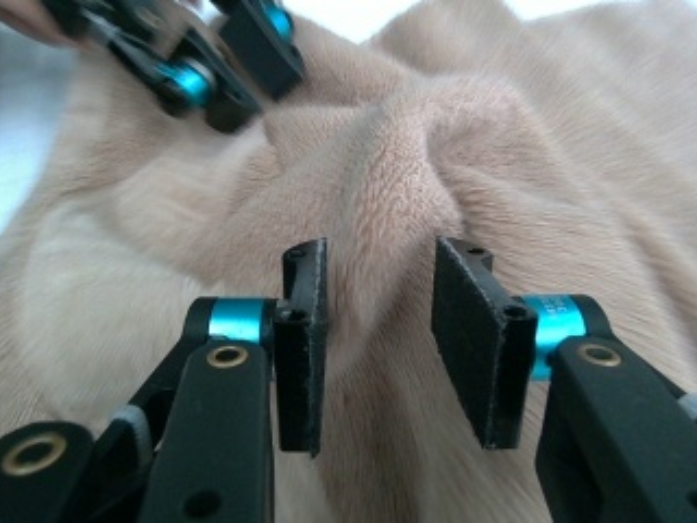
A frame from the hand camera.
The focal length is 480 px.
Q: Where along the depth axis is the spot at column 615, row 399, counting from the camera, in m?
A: 0.062 metres
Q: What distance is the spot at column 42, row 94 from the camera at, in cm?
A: 25.3 centimetres
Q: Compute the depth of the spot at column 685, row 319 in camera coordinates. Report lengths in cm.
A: 17.7 centimetres
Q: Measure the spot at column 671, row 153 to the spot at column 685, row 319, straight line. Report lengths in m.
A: 0.098 metres
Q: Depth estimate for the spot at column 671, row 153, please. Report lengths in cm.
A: 23.2 centimetres
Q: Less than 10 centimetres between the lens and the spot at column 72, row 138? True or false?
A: False
